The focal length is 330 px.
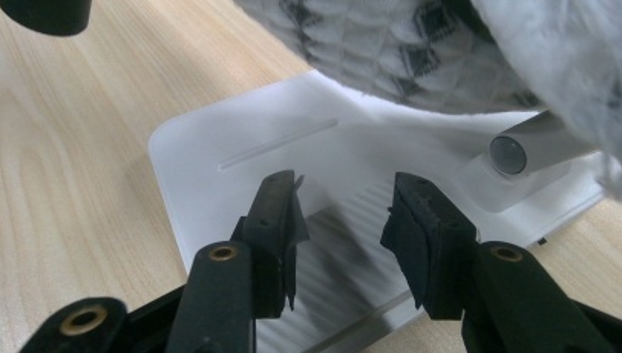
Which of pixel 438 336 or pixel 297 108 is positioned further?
pixel 297 108

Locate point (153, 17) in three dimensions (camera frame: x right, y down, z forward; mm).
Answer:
(-102, -103, 216)

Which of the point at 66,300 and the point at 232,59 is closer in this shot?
the point at 66,300

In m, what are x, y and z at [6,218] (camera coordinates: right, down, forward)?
(-0.124, 0.017, 0.136)

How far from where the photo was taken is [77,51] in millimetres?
197

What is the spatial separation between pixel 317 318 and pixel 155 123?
124mm

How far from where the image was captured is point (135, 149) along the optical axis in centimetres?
15.6

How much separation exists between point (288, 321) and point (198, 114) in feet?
0.330

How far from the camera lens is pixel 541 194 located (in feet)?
0.417

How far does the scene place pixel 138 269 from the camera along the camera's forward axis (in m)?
0.124

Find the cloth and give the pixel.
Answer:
(419, 45)

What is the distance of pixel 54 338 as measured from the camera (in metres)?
0.051

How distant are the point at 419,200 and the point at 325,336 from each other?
5.0 centimetres

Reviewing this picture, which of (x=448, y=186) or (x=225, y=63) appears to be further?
(x=225, y=63)

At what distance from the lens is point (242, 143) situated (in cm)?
14.1

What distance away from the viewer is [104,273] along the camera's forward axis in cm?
12.3

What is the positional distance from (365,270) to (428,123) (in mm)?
76

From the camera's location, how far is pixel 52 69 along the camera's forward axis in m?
0.188
